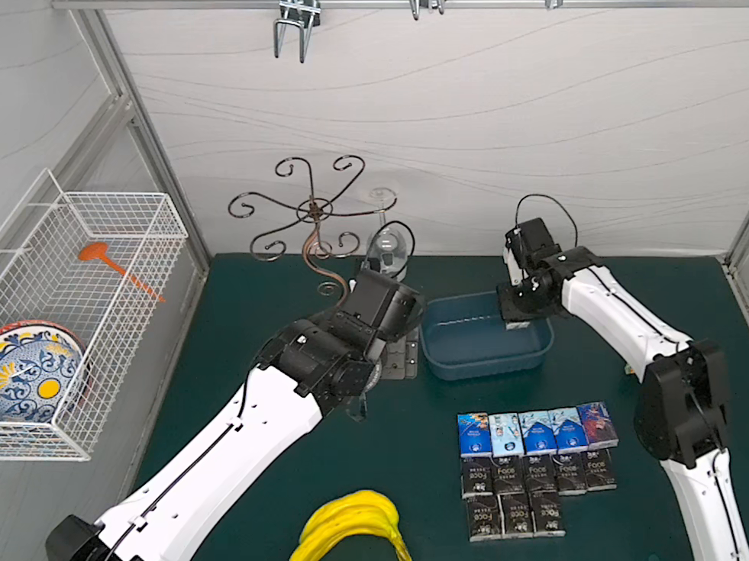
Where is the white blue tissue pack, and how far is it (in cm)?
(508, 440), 93.2 cm
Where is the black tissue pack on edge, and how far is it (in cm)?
(483, 513), 85.6 cm
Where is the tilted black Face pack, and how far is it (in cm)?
(517, 509), 86.3 cm
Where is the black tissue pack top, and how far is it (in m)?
(600, 472), 0.905 m
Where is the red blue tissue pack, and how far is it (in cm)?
(595, 416), 95.9 cm
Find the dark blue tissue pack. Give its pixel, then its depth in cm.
(473, 428), 94.4 cm
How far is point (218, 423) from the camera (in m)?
0.467
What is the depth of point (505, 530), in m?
0.844
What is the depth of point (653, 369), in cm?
61.1
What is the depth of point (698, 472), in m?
0.633
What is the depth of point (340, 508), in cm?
83.4
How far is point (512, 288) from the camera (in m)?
0.939
